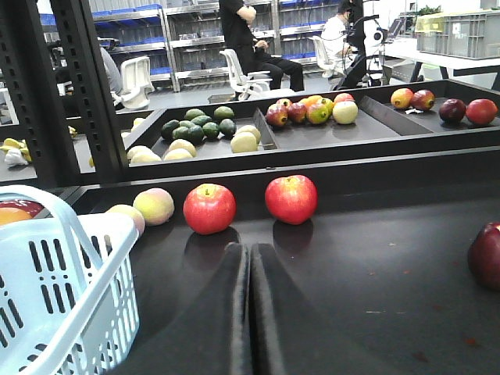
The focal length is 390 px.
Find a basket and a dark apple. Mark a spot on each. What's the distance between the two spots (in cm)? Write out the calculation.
Basket: at (70, 319), depth: about 30.7 cm
Dark apple: at (292, 194), depth: about 68.8 cm
Offset in the image plane: about 23.3 cm
Depth offset = 68.8 - 30.7 = 38.1 cm
Straight-line distance = sqrt(offset in the image plane^2 + depth offset^2) = sqrt(23.3^2 + 38.1^2) = 44.7 cm
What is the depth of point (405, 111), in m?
1.388
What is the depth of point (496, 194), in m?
0.746
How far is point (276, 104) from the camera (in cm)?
141.4
